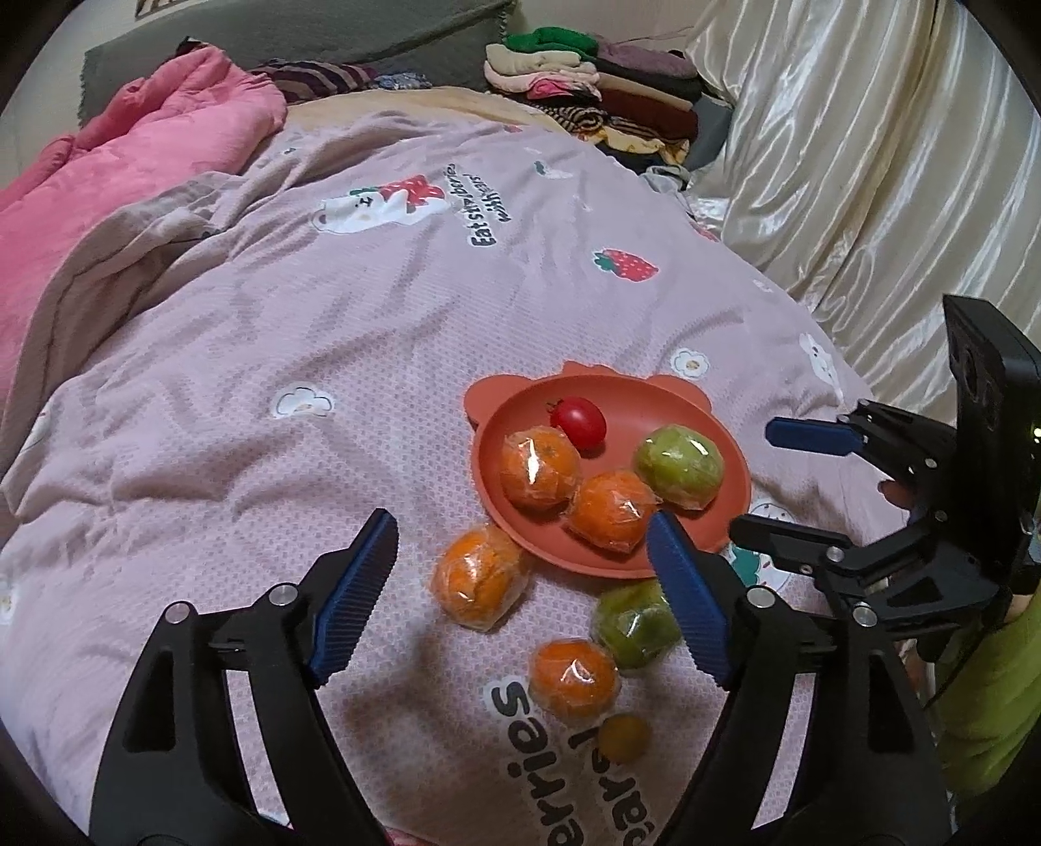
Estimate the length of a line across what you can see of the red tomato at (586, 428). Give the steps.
Actual size ≈ 3.8 cm
Edge pixels: (559, 400), (604, 447)
Size in the image = √((604 − 559)² + (447 − 400)²) = 65 px
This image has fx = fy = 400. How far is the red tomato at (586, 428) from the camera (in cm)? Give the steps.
Depth = focal length × actual size / size in the image = 400 × 3.8 / 65 = 23.4 cm
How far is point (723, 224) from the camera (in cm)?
114.4
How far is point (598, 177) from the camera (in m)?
0.58
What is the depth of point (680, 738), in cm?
13.5
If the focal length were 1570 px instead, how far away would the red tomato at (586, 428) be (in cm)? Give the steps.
Depth = focal length × actual size / size in the image = 1570 × 3.8 / 65 = 91.8 cm
